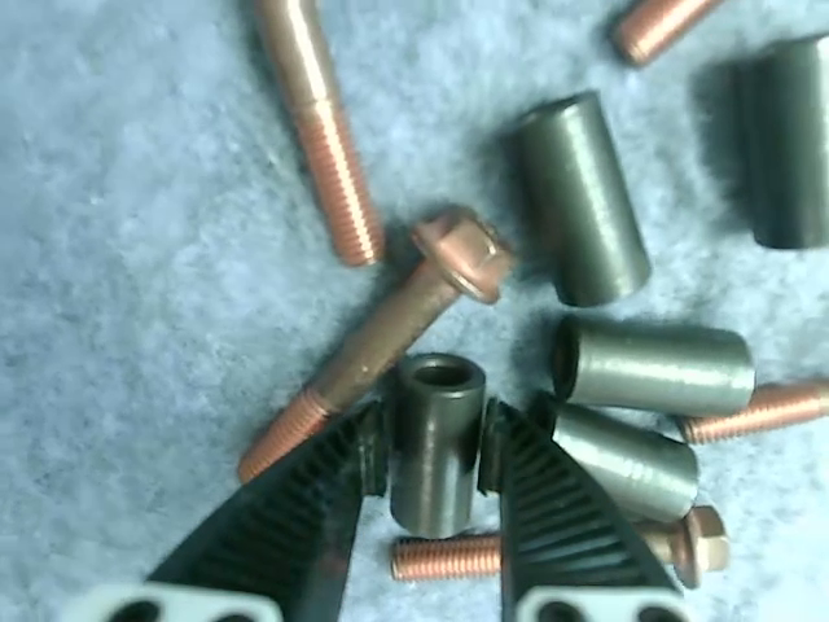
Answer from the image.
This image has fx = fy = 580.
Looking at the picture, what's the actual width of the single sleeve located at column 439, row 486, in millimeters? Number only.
17
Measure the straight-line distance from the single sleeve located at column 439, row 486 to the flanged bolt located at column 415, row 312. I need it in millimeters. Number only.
35
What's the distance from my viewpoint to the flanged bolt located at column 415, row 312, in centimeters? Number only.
10.7
